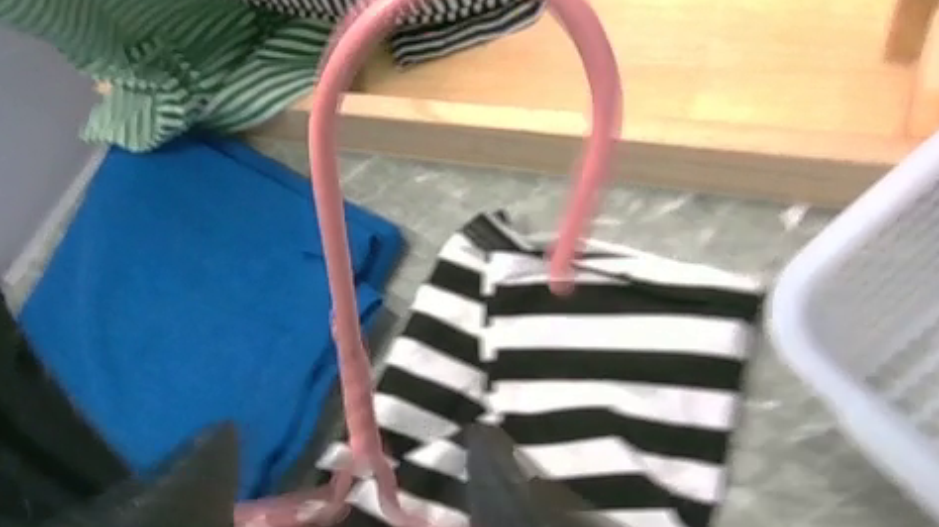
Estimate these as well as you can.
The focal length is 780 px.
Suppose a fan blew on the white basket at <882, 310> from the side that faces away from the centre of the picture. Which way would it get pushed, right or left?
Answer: left
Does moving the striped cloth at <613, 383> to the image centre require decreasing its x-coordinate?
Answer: yes
